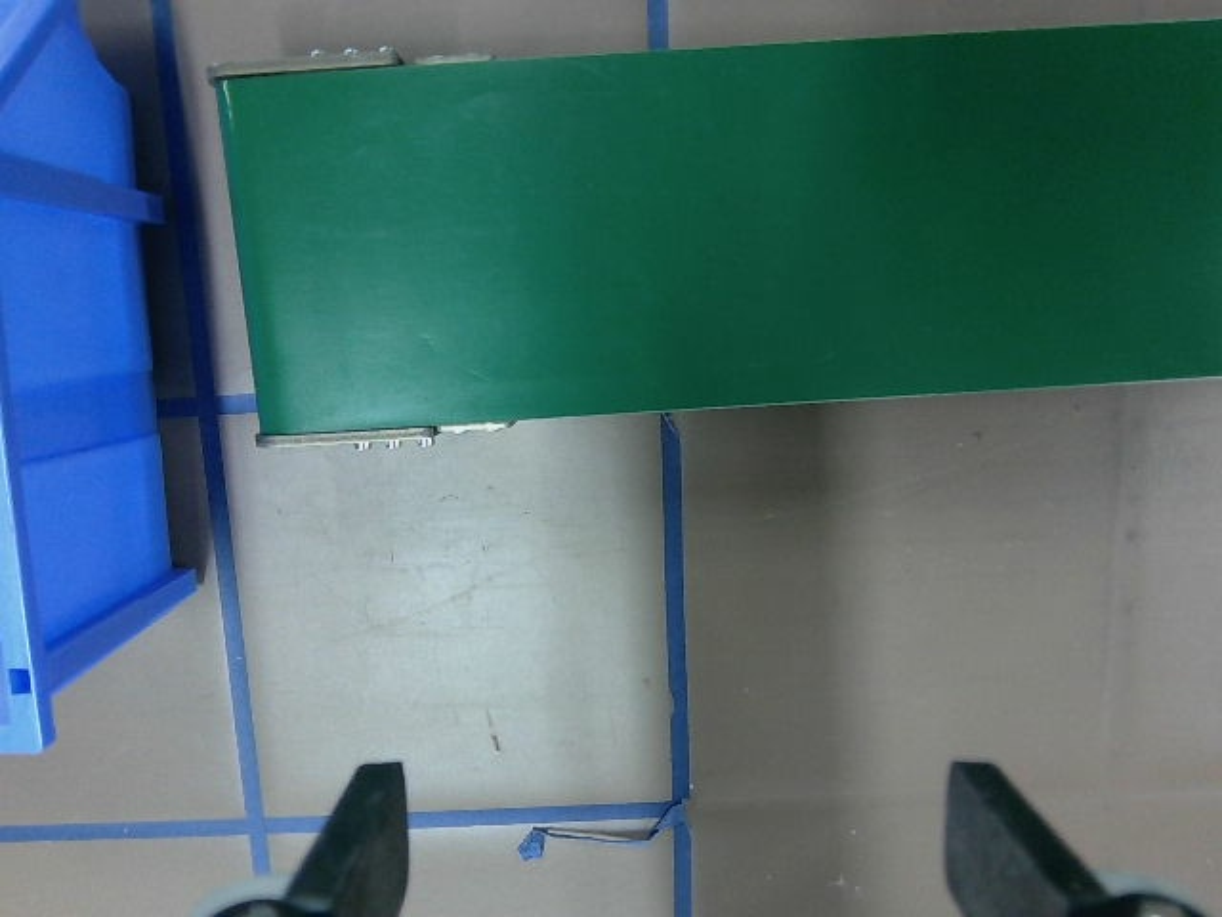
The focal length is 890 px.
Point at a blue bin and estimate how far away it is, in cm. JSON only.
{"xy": [86, 574], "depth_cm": 39.0}
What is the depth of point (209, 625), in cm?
48.0
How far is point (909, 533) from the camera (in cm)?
47.4
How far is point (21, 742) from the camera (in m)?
0.34
